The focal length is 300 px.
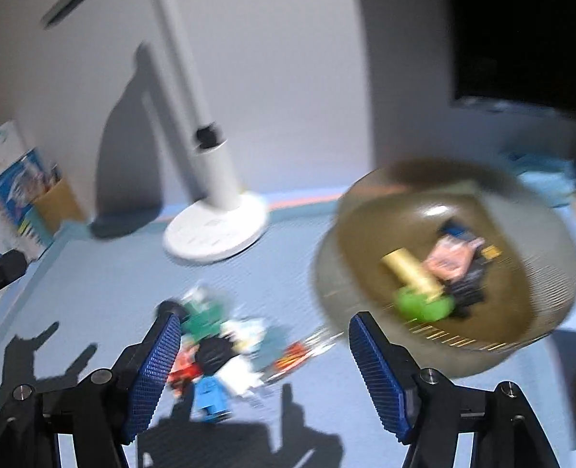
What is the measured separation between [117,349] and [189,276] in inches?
5.19

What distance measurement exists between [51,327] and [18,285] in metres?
0.233

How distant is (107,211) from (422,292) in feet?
1.990

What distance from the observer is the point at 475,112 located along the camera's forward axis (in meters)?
0.369

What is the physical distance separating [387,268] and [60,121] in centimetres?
61.4

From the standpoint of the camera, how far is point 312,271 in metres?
0.334

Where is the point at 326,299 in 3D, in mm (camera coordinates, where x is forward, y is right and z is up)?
(301, 40, -67)

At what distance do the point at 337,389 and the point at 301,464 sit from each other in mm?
71

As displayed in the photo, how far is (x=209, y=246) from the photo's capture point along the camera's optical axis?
375mm

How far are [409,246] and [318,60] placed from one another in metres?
0.271

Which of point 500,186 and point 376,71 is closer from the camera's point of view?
point 500,186

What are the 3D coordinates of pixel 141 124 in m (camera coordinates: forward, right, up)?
(0.434, -0.245, 0.188)

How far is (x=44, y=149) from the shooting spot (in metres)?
0.458

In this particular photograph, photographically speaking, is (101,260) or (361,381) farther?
(101,260)

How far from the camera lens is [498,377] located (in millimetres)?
189

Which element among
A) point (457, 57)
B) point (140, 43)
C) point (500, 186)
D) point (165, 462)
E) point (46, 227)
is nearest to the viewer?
point (165, 462)

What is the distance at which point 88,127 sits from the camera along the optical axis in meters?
0.434

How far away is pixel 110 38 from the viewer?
0.332 m

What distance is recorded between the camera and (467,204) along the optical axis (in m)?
0.347

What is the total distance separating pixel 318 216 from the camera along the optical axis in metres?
0.407

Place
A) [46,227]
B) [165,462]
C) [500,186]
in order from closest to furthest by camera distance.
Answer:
[165,462] < [500,186] < [46,227]

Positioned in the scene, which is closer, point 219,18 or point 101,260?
point 219,18

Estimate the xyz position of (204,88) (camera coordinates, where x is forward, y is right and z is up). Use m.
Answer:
(0.390, -0.120, 0.216)
